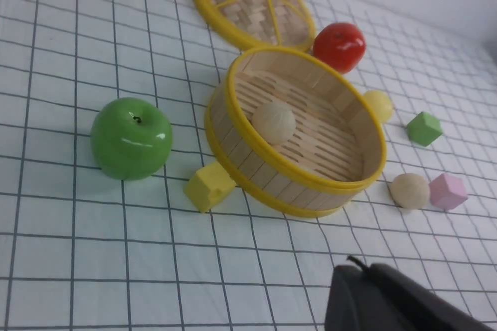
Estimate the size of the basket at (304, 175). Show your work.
Real size ≈ 20.2 cm
Edges: (229, 69), (355, 194)
Size in pixels = √((355 − 229)² + (194 − 69)²) = 177 px
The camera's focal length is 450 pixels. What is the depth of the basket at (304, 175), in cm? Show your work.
Depth = focal length × real size / size in pixels = 450 × 20.2 / 177 = 51.4 cm
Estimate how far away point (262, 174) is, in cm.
49.3
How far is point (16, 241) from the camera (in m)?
0.377
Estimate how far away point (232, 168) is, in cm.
51.7
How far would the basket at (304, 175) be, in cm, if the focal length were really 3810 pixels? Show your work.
Depth = focal length × real size / size in pixels = 3810 × 20.2 / 177 = 434.8 cm
